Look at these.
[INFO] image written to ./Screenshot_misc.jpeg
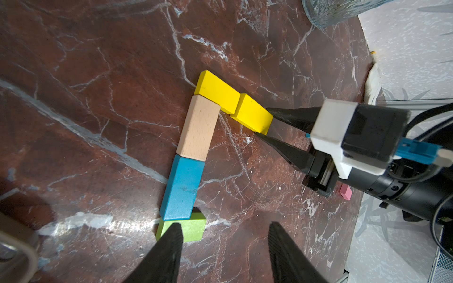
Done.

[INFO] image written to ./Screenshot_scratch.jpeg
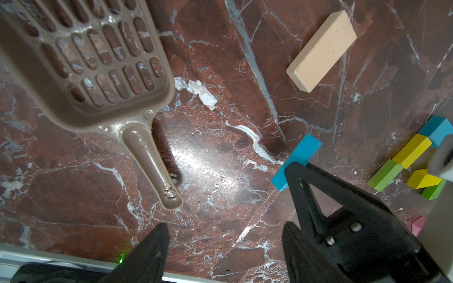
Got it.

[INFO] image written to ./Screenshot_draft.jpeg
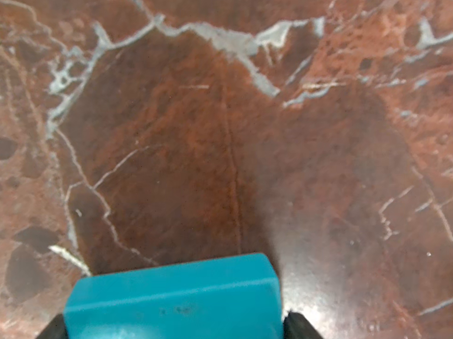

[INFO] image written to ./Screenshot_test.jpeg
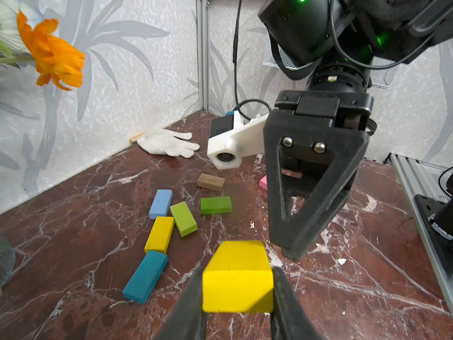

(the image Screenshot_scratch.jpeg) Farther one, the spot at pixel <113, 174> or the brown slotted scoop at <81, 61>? The spot at pixel <113, 174> is deeper.
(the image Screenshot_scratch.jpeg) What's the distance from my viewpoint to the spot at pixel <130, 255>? Around 7.0 cm.
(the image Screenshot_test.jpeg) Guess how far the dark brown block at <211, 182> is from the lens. 42.7 cm or so.
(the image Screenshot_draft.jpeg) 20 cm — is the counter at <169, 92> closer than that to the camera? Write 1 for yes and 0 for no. 1
